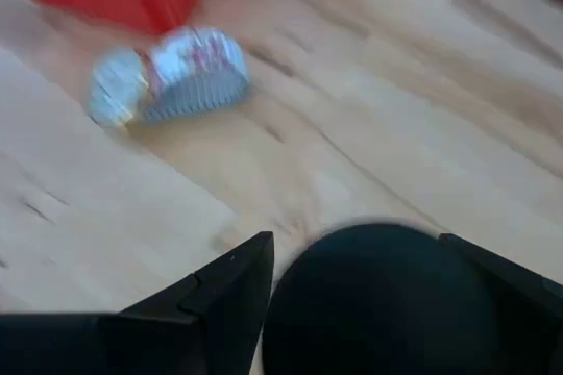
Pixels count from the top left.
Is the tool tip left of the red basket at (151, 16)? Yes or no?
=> no
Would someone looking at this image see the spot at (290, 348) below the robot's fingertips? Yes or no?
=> yes
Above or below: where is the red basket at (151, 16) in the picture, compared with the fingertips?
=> above
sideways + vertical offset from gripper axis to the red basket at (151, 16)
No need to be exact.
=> left by 10 cm; up by 8 cm
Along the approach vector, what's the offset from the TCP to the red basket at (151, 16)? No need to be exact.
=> 10 cm
